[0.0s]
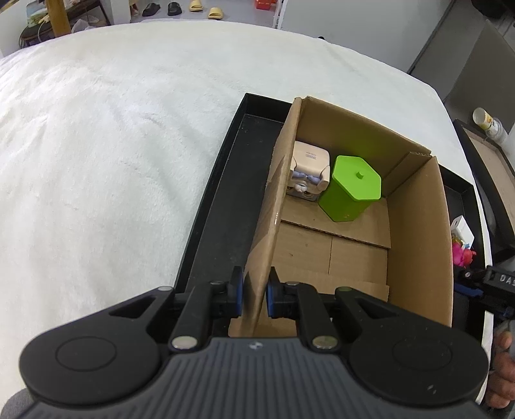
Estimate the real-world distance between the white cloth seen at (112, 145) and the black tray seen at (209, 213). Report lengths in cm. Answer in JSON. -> {"estimate_cm": 15}
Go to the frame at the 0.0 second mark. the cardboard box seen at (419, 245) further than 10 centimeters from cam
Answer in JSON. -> {"estimate": true}
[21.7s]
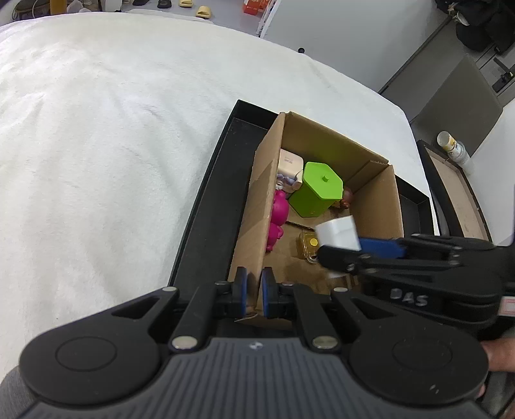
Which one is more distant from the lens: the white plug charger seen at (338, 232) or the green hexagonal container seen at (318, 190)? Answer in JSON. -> {"estimate": "green hexagonal container"}
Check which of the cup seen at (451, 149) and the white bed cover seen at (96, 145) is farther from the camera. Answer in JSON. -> {"estimate": "cup"}
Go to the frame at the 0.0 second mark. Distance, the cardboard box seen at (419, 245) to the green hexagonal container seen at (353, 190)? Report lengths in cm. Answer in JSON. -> {"estimate_cm": 8}
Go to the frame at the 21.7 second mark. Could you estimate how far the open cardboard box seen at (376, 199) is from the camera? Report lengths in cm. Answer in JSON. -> {"estimate_cm": 26}
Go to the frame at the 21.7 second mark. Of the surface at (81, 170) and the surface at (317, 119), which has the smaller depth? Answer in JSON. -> {"estimate": "surface at (81, 170)"}
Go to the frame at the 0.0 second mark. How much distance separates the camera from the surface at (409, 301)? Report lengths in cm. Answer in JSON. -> {"estimate_cm": 17}
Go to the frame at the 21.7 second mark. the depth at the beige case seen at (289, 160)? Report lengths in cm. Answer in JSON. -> {"estimate_cm": 25}
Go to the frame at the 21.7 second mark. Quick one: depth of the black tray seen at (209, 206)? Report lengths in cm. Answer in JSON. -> {"estimate_cm": 25}
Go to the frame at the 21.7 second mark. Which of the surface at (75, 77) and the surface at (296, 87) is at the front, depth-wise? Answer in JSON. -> {"estimate": "surface at (75, 77)"}
